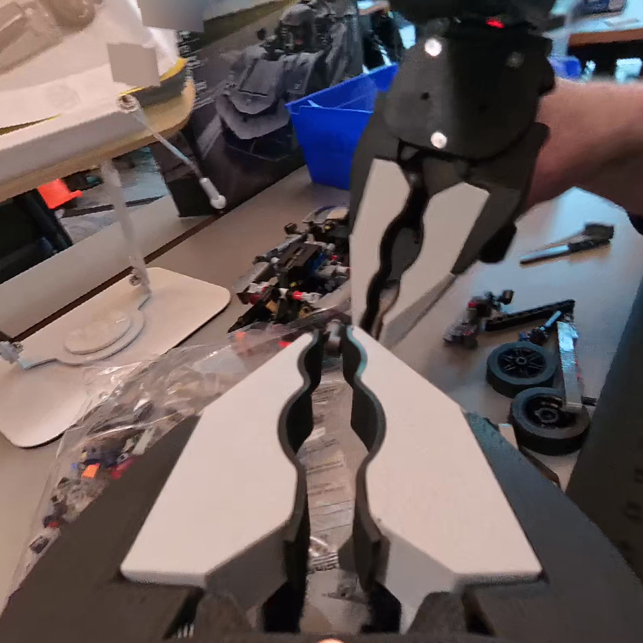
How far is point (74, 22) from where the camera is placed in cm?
34.3

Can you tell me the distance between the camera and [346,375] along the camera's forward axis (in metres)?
0.124

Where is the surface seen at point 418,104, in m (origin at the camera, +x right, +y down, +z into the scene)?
(0.047, -0.103, 0.221)

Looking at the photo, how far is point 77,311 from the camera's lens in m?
0.469

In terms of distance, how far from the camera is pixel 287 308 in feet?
1.139

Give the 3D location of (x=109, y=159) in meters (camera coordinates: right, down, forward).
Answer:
(-0.163, -0.120, 0.348)

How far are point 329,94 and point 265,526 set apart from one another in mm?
664

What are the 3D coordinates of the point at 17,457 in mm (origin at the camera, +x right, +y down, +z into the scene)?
(-231, 105, 313)

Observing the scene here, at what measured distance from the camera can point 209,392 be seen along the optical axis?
32.4cm

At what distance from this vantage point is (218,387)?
1.069ft

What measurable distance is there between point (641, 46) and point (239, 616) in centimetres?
187.6

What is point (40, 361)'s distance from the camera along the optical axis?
1.301ft

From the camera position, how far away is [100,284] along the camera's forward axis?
0.521 meters

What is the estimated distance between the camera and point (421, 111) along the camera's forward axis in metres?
0.220
